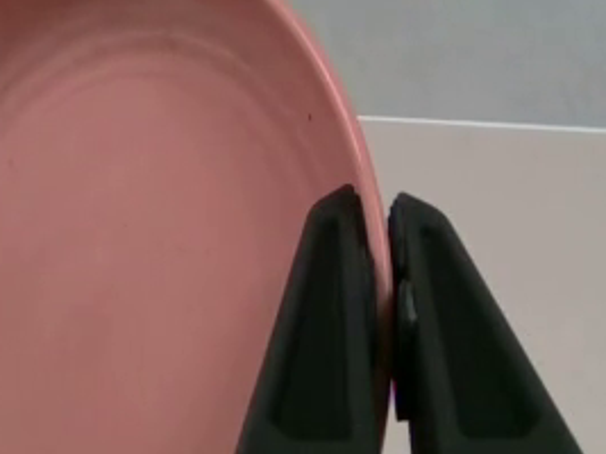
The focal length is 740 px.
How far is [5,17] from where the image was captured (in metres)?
0.168

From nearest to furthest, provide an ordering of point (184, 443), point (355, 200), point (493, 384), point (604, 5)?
1. point (493, 384)
2. point (355, 200)
3. point (184, 443)
4. point (604, 5)

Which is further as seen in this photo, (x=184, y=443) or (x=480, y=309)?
(x=184, y=443)

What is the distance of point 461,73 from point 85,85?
574 millimetres

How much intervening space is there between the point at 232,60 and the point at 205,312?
0.167ft

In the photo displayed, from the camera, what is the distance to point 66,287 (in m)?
0.173

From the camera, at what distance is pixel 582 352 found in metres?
0.453

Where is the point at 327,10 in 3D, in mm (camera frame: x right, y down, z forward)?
(23, -205, 708)

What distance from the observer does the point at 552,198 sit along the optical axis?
0.596 m

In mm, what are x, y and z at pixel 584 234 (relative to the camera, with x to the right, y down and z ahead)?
(210, 6, 551)

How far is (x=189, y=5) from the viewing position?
152mm

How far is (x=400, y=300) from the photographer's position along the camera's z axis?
0.331 ft

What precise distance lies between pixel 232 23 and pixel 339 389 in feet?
0.287

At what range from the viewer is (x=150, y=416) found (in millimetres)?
156

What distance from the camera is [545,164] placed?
2.097ft

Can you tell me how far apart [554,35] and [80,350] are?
58.3cm

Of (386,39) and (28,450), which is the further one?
(386,39)

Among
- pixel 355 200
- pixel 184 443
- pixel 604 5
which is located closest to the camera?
pixel 355 200

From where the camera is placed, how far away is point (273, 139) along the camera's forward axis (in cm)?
14.2

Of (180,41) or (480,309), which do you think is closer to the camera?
(480,309)

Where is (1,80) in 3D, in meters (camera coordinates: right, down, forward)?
(-0.072, -0.035, 0.178)

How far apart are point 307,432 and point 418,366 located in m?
0.018

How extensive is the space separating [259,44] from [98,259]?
0.062 m
